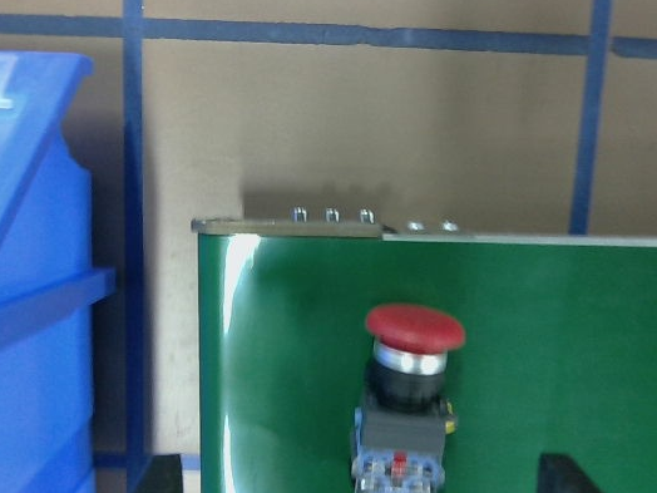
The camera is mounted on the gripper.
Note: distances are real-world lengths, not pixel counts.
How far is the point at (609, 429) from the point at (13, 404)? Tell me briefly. 253mm
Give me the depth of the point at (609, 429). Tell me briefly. 258mm.
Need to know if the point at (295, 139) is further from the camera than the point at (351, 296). Yes
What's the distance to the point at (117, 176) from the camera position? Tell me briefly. Somewhere near 310mm.
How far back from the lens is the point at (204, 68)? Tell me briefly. Approximately 303mm.
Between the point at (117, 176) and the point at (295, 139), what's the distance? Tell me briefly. approx 97mm
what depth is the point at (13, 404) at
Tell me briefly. Looks like 228mm.
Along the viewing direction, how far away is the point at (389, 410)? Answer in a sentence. Its depth is about 239mm.
